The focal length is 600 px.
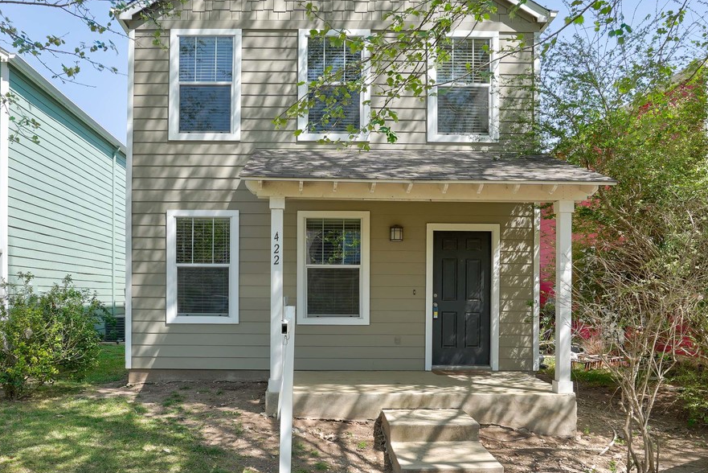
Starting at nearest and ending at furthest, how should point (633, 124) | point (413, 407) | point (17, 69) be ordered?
point (413, 407) < point (633, 124) < point (17, 69)

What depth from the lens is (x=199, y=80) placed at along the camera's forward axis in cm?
984

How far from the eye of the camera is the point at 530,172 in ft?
25.7

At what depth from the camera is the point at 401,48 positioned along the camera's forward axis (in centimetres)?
564

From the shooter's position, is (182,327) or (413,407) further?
(182,327)

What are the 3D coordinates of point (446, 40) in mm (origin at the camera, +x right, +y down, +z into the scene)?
(1300, -2772, 8812)

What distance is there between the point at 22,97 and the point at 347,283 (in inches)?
296

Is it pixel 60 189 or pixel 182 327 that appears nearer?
pixel 182 327

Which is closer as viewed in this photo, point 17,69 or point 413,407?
point 413,407

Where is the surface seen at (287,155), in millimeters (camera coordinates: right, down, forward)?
(-992, -1164, 8791)

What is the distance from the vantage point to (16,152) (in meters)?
11.2

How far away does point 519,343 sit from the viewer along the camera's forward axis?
9490 millimetres

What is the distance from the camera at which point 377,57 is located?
573 centimetres

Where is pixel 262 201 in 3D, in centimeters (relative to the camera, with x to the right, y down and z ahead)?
(-151, -55, 971)

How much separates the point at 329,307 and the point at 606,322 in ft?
15.5

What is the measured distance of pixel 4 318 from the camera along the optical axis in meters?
8.71

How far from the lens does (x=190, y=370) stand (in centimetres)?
949

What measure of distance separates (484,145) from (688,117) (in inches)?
112

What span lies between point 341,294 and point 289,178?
9.11 feet

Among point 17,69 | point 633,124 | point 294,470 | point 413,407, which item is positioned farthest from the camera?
point 17,69

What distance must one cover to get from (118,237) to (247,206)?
929 centimetres

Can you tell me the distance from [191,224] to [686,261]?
698cm

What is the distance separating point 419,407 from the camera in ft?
23.9
